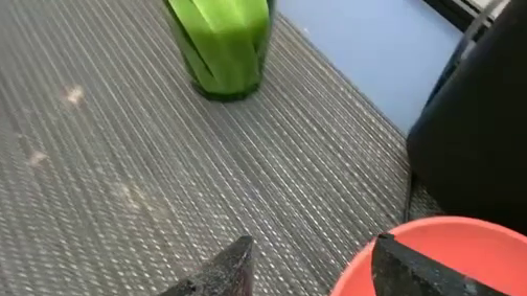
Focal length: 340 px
Please report the left/right offset of the coarse dark woven placemat at (113, 174) from the gripper. (Unit: millimetres) Leave out the unit. Positive means right. Answer: -134
distance left right from fingers to the bowl at (476, 246), in millimetres? Leave out the unit. Positive means right. Answer: +93
How far forward, along the gripper's axis, is the bowl at (476, 246) from the tips of the jaws, in millimetres? Leave out the unit. Answer: 59
